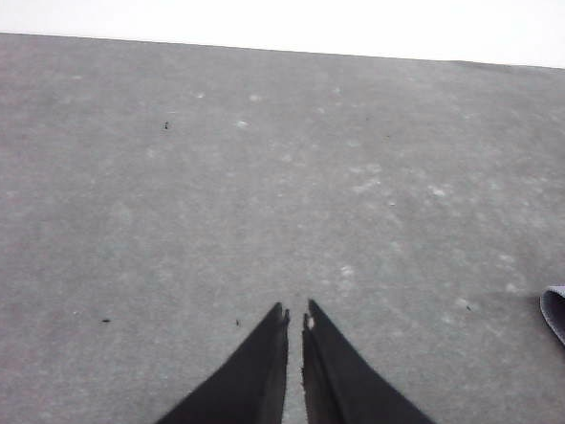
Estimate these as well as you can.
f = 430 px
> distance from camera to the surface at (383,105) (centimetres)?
55.1 cm
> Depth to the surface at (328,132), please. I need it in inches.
18.7 in
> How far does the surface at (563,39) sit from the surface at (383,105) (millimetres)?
423 mm
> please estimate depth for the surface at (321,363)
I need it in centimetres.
9.0 cm
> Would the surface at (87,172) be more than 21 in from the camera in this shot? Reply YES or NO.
NO
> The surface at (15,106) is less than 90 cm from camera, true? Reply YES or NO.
YES
